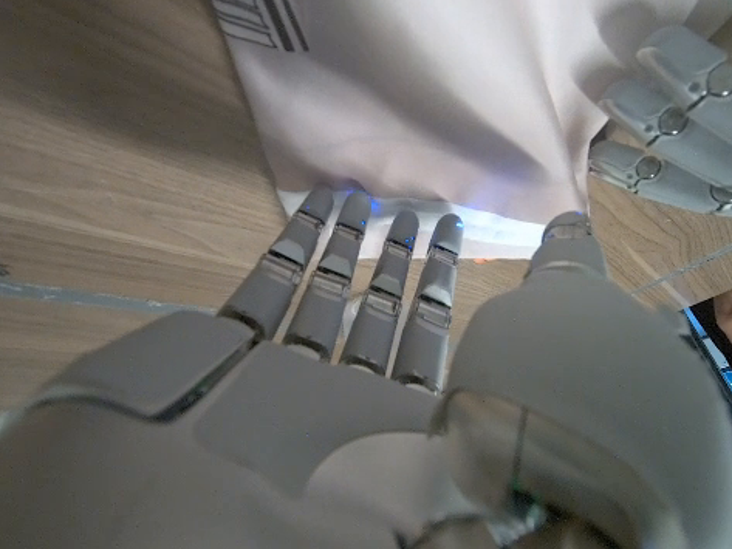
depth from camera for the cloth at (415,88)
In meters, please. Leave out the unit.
0.131
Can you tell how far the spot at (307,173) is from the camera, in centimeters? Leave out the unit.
17.1
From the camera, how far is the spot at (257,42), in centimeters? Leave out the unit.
12.8
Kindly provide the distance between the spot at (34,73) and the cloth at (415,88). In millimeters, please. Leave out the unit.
142
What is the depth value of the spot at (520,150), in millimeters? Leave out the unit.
145
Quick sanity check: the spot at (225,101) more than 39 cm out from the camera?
No.
